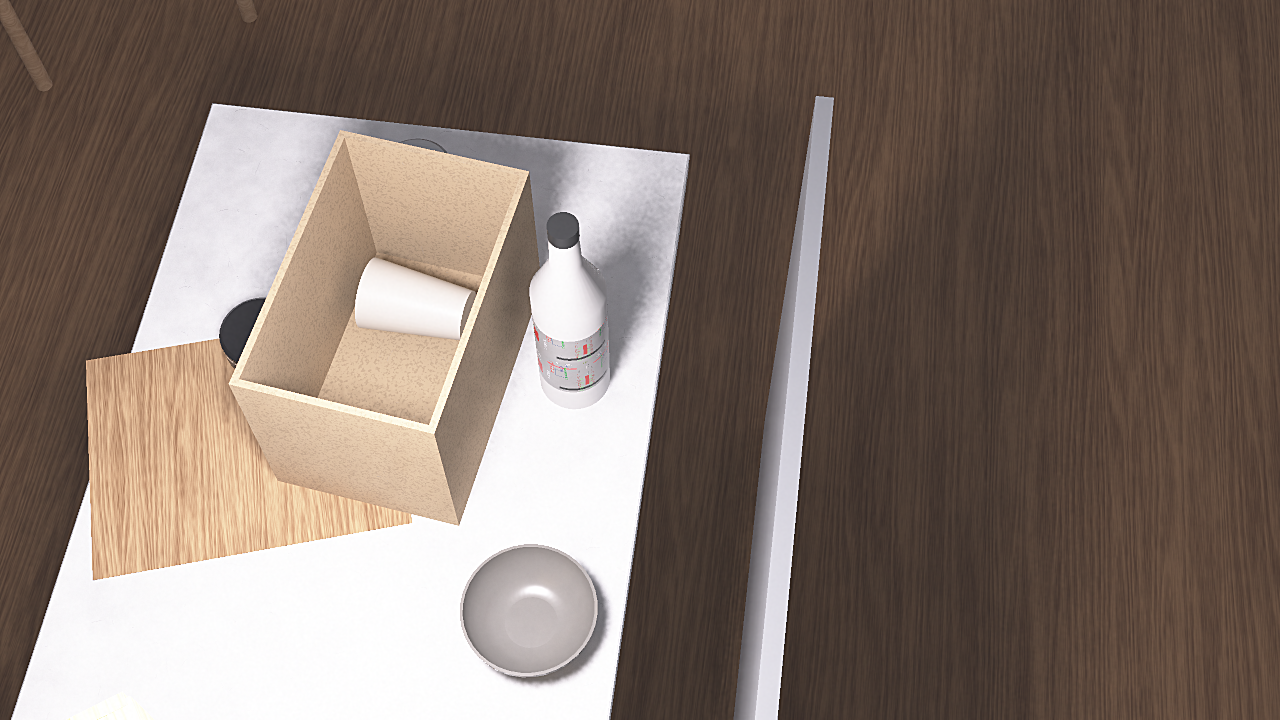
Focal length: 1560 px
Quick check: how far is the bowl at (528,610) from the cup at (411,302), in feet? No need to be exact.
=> 1 foot
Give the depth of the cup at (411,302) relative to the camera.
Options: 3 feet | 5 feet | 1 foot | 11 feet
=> 5 feet
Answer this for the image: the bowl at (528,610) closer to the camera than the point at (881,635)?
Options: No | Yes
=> Yes
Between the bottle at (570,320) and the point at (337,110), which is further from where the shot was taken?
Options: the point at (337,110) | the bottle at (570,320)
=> the point at (337,110)
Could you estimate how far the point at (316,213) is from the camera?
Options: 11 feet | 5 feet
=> 5 feet
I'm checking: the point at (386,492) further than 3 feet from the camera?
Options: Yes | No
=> Yes
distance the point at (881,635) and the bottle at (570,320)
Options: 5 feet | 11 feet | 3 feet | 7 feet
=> 3 feet
